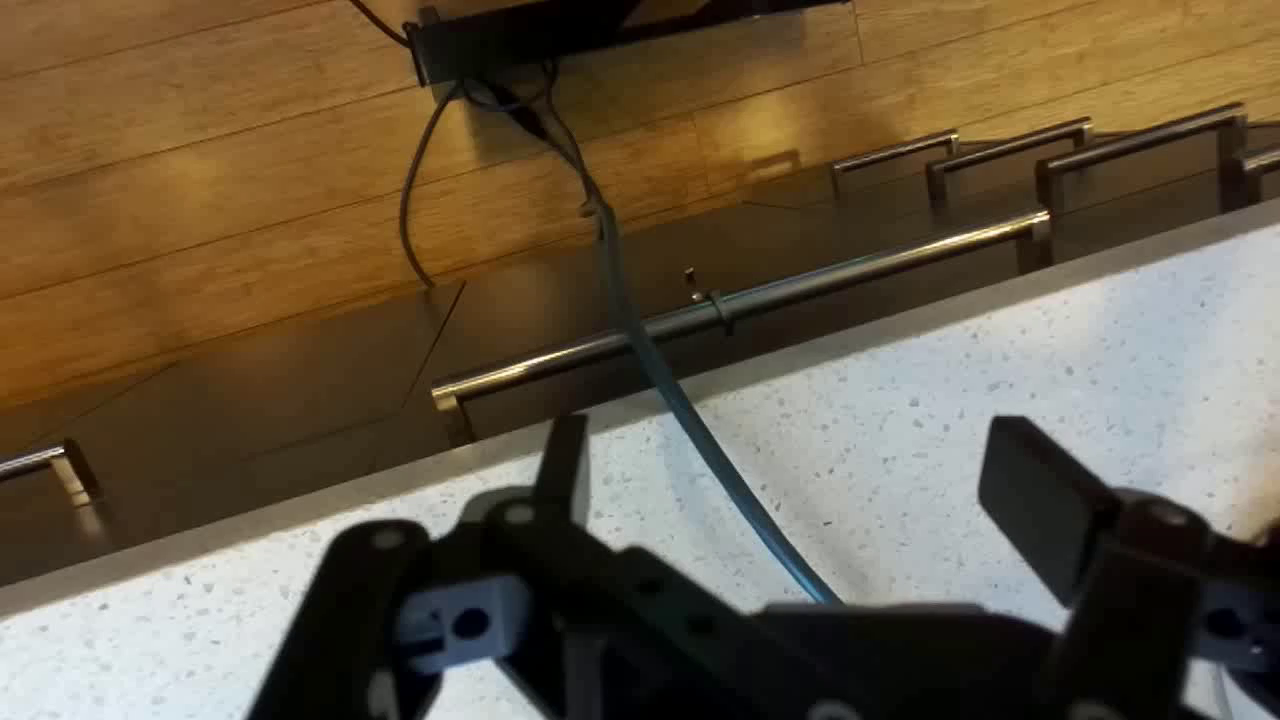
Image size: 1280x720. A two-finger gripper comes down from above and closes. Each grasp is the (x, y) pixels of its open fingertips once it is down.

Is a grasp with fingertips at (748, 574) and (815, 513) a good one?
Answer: Yes

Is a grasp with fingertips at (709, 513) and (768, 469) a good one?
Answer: Yes

